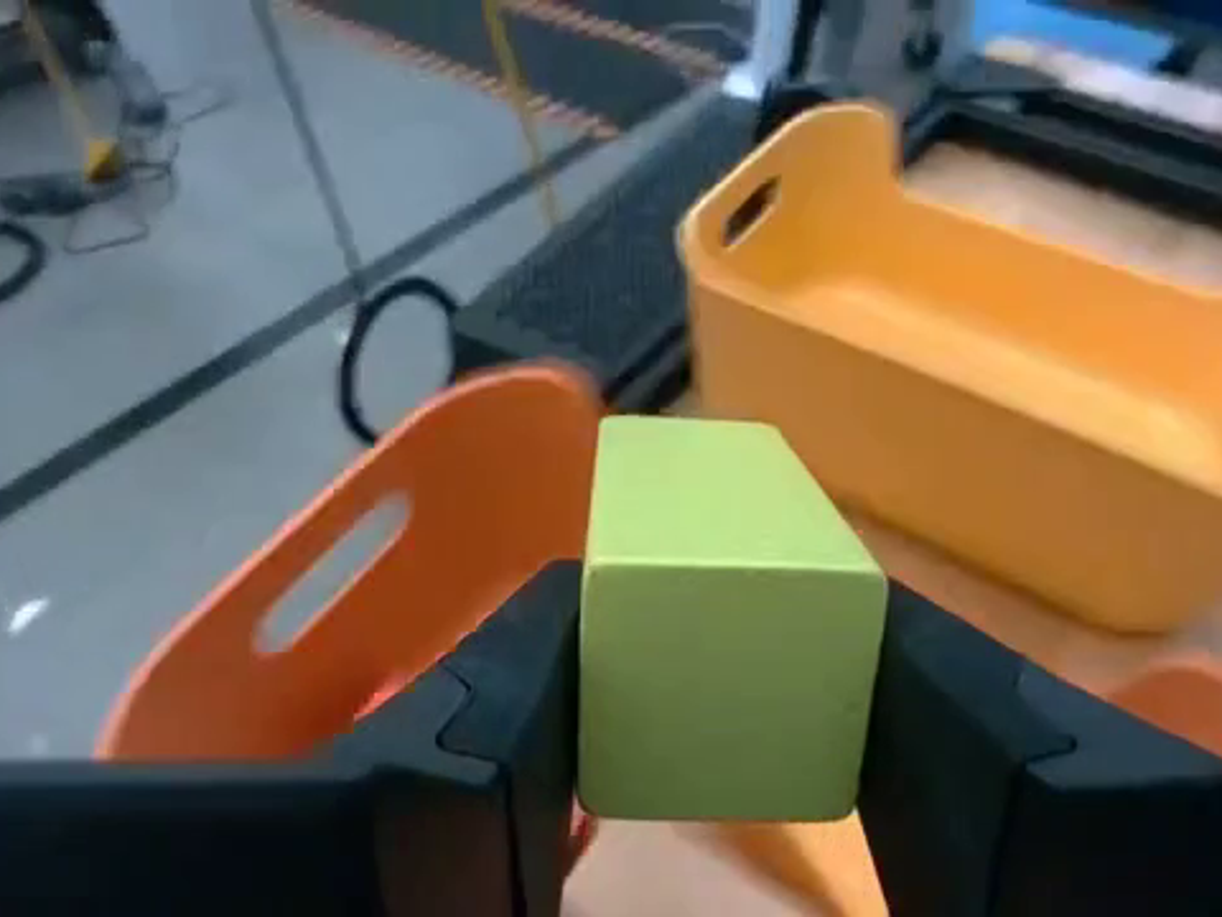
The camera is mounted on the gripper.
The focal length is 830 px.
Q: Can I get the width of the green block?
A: 3.0 cm
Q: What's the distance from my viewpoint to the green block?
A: 8.1 cm
